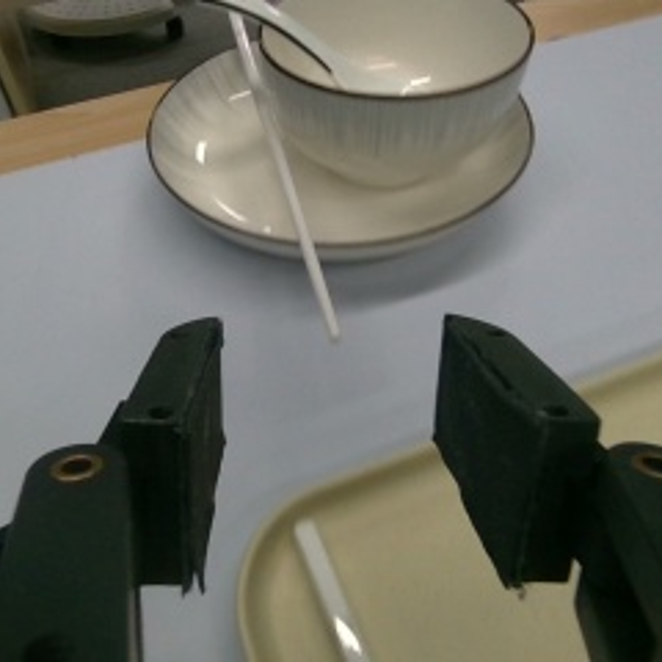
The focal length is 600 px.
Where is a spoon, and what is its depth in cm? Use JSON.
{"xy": [354, 75], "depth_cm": 27.5}
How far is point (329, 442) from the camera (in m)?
0.212
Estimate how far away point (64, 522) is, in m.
0.061
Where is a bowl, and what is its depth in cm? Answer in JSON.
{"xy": [450, 48], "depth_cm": 28.1}
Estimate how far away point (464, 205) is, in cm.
26.4
